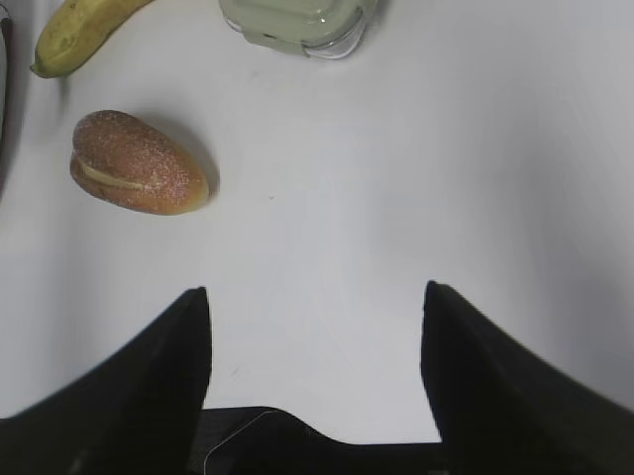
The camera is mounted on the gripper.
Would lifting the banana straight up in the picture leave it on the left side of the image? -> yes
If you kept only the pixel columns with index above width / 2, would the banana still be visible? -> no
